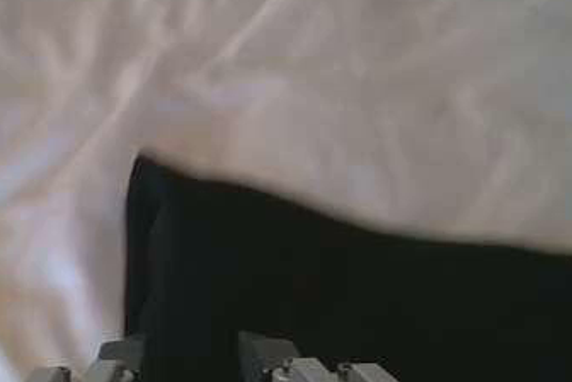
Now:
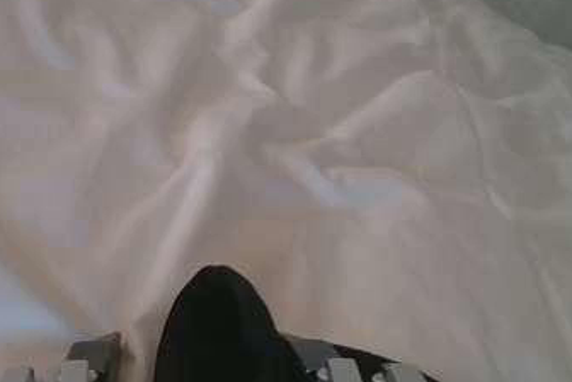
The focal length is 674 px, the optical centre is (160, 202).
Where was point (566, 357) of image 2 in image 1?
[391, 160]
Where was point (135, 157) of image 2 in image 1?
[86, 115]
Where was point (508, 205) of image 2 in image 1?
[366, 64]
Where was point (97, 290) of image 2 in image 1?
[81, 199]
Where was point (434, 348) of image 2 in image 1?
[293, 178]
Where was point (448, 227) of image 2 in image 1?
[309, 97]
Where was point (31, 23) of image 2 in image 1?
out of view
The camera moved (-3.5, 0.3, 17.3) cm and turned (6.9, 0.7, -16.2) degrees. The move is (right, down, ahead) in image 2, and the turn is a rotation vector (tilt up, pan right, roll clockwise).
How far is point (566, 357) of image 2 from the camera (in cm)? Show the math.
Same point in image 1: (391, 160)
Lens distortion: small
Corrected for the turn = (391, 160) rotated by (-6.9, -0.7, 16.2) degrees = (374, 305)
Parallax in x = 374 - 566 = -192 px
Pixels from centre = 374 - 160 = 214 px
Depth = (focal length * move right - pixels from centre * move ahead) / parallax = (674 * (-3.5) - 214 * 17.3) / (-192) = (-2359 - 3702.2) / (-192) = -6061.2 / (-192) = 31.6 cm
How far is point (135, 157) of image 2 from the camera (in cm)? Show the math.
Same point in image 1: (86, 115)
Lens distortion: small
Corrected for the turn = (86, 115) rotated by (-6.9, -0.7, 16.2) degrees = (94, 177)
Parallax in x = 94 - 135 = -41 px
Pixels from centre = 94 - 160 = -66 px
Depth = (focal length * move right - pixels from centre * move ahead) / parallax = (674 * (-3.5) - (-66) * 17.3) / (-41) = (-2359 - (-1141.8)) / (-41) = -1217.2 / (-41) = 29.7 cm
